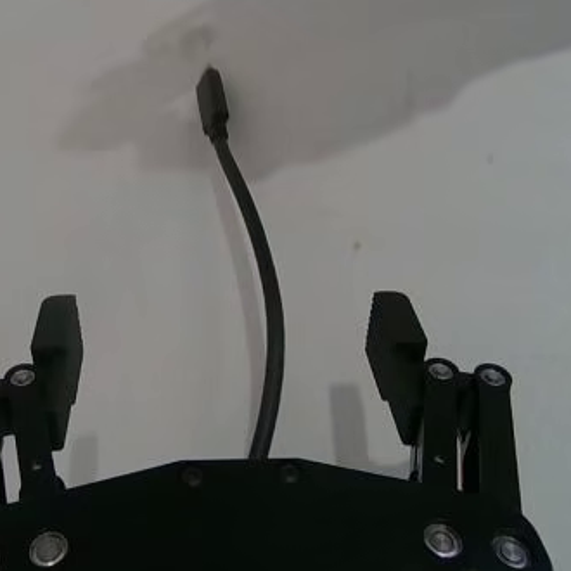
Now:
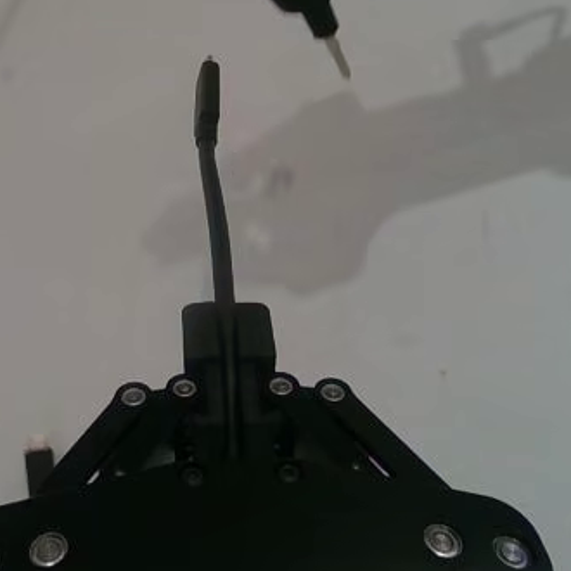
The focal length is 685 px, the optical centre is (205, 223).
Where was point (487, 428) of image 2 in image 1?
hidden
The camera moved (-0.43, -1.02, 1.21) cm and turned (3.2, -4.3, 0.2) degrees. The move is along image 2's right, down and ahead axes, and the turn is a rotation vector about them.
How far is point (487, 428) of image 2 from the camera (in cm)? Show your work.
Match in image 1: hidden, so can't triangulate
Depth ≈ 19.4 cm
